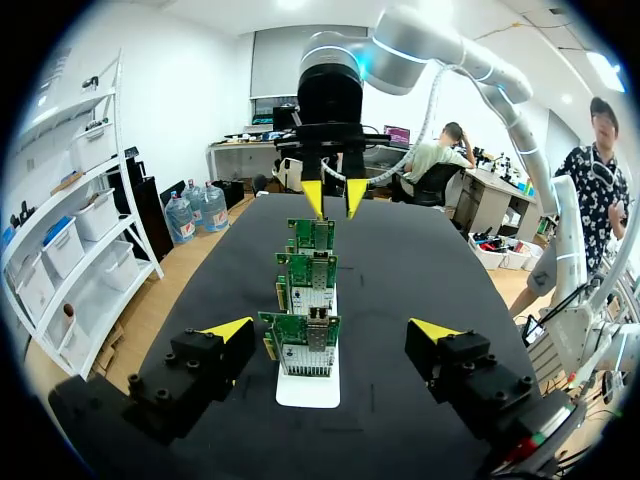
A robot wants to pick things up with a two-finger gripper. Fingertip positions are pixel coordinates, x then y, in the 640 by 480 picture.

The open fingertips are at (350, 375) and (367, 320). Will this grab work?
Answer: No

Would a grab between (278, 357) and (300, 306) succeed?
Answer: Yes

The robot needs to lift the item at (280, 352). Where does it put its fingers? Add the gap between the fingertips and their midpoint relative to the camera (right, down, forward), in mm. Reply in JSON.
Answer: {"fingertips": [[251, 329], [351, 334]], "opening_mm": 83, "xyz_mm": [-24, 73, 161]}

